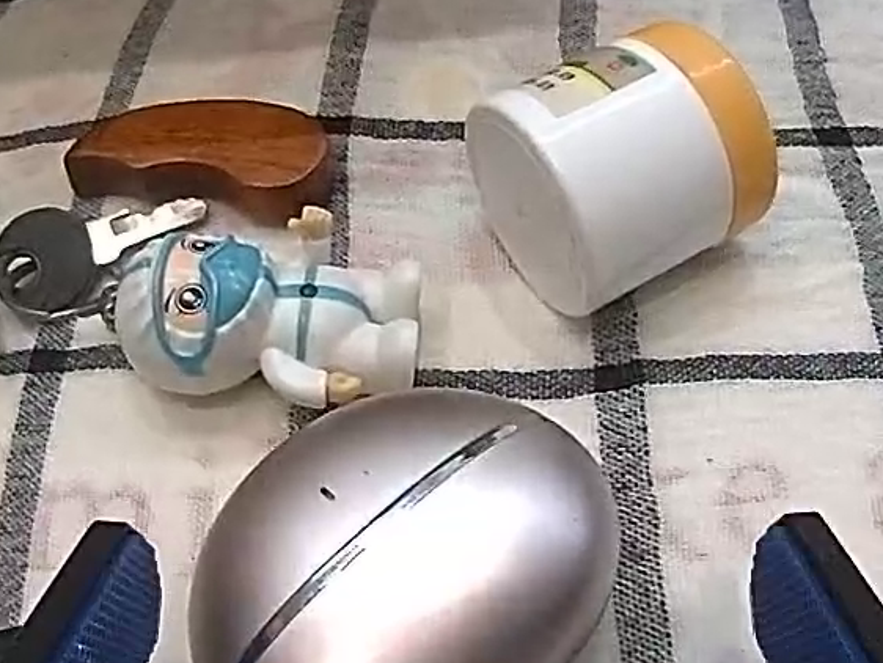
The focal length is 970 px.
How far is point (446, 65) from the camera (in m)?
0.209
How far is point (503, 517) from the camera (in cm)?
12.1
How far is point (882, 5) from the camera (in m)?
0.217
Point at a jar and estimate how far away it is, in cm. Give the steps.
Pixel: (619, 170)
Endpoints: (573, 57), (678, 266)
Size in pixels = sqrt((678 - 573)**2 + (266 - 57)**2) = 234 px
Real size ~ 3.8 cm
Depth = focal length * real size / size in pixels = 970 * 3.8 / 234 = 15.8 cm
